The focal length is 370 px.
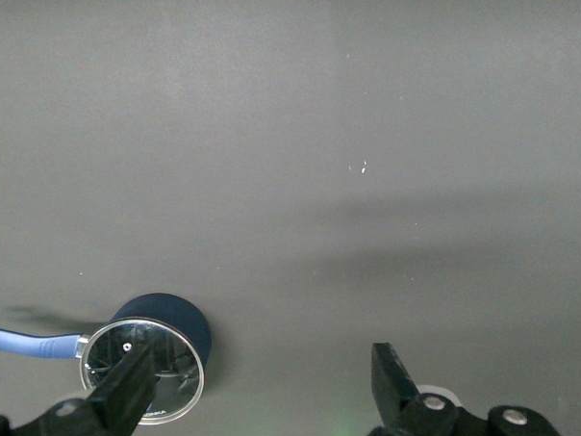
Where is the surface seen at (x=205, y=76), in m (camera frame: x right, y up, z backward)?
(-0.111, 0.184, -0.489)

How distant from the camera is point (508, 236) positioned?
1.788 ft

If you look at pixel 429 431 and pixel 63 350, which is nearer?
pixel 429 431

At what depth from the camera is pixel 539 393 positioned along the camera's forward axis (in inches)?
24.28

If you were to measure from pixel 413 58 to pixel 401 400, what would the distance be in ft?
1.538

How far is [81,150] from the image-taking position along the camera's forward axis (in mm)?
514

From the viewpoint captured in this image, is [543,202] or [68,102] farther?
[543,202]

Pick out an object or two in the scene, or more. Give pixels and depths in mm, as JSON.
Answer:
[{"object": "light blue handle", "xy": [25, 340], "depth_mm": 500}]

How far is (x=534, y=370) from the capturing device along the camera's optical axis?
23.82 inches

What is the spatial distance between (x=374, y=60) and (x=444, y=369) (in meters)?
0.489

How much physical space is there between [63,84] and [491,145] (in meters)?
0.581

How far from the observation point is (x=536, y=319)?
58.1 cm

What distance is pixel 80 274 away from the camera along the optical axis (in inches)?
22.15

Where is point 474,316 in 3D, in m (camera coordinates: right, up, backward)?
(0.289, -0.154, -0.579)

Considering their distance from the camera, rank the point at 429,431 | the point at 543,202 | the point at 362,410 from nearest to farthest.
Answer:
the point at 429,431 < the point at 543,202 < the point at 362,410

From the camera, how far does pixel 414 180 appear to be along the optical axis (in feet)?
1.719

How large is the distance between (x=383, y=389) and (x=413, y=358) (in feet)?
1.712

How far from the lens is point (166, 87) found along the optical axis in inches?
19.37
